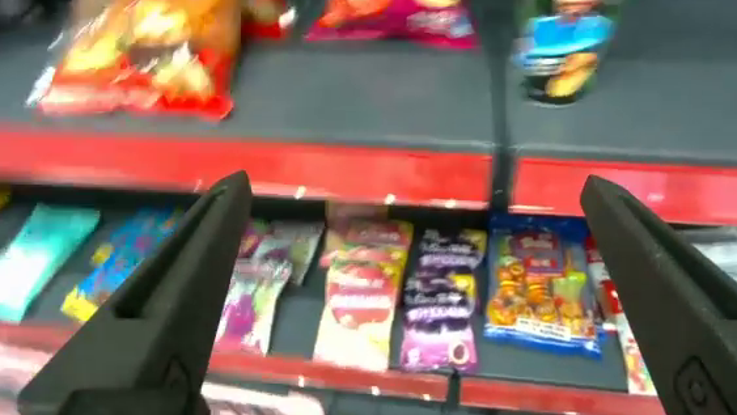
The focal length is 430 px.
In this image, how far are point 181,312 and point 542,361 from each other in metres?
0.635

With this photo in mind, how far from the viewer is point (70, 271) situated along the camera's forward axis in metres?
0.992

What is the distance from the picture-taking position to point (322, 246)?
2.566 ft

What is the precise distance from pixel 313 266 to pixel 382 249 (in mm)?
128

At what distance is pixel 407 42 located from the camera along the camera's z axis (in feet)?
1.445

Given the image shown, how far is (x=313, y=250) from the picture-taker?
764 mm

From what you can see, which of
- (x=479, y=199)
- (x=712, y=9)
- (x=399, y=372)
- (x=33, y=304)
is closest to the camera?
(x=479, y=199)

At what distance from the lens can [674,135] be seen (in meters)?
0.302

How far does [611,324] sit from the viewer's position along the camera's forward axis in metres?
0.633

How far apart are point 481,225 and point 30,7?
0.721m

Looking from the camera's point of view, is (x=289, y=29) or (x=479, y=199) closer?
(x=479, y=199)

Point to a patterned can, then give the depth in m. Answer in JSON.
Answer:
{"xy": [560, 62], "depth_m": 0.313}

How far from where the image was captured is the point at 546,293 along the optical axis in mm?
654

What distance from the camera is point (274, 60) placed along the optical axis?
43.0 cm

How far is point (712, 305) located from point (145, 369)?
0.102 metres

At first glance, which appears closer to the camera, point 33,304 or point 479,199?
point 479,199

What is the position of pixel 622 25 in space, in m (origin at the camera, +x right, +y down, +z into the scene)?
(0.268, -0.192, 0.440)

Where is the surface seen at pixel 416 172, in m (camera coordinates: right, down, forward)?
(0.036, -0.026, 0.314)
